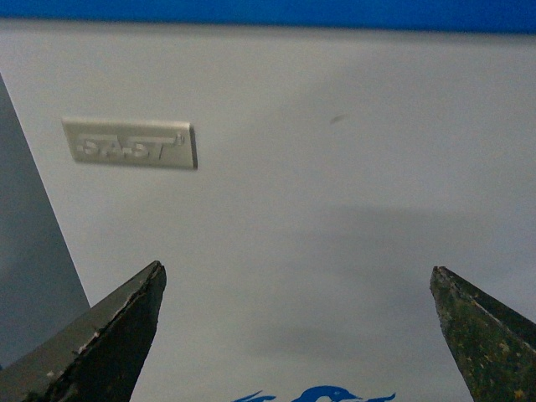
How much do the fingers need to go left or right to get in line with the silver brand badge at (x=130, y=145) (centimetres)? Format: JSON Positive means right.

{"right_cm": -9.6}

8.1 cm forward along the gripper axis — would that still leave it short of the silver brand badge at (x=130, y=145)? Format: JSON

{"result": true}

